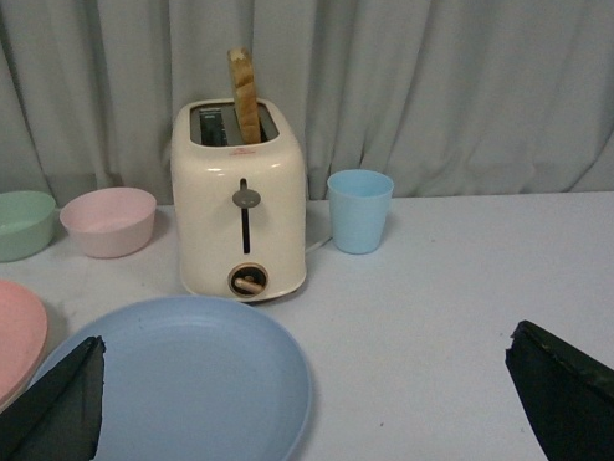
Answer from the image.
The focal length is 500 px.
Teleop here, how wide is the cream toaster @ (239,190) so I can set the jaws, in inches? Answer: About 4.9 in across.
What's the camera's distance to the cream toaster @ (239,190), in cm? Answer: About 44.4 cm.
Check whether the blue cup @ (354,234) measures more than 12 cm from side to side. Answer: No
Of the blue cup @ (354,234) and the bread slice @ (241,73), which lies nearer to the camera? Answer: It looks like the bread slice is nearer.
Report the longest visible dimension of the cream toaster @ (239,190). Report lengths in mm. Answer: 189 mm end to end.
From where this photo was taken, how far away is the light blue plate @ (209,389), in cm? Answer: Close to 42.0 cm.
